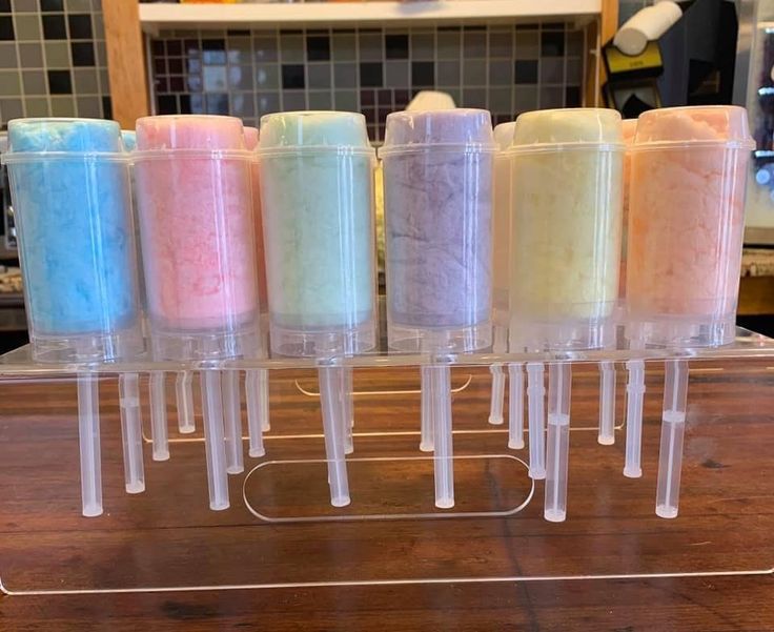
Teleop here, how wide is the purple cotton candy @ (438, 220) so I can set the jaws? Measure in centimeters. 4.6
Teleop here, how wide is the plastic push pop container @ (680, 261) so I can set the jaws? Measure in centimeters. 4.9
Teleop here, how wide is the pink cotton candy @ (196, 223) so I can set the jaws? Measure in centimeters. 4.9
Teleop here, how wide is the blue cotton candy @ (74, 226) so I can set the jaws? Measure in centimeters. 5.0
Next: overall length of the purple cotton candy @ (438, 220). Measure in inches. 3.8
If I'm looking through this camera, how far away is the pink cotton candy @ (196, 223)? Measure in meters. 0.467
